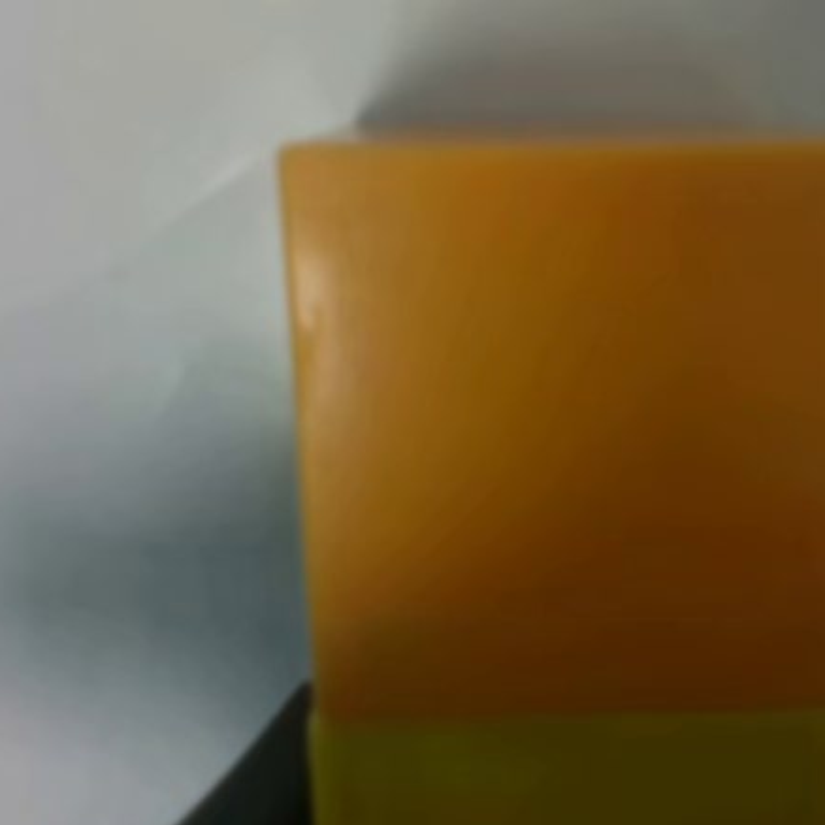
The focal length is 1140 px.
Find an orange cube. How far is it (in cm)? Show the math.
Position in the image: (594, 424)
Endpoints: (598, 143), (614, 710)
Apparent span = √((614 − 598)² + (710 − 143)²) = 567 px
Actual span ≈ 4.8 cm
Distance from the camera = focal length × actual span ÷ apparent span = 1140 × 4.8 ÷ 567 = 9.7 cm
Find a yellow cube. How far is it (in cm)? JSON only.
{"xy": [577, 808], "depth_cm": 10.4}
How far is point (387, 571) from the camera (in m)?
0.097
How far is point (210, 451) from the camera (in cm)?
13.1
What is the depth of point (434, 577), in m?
0.097
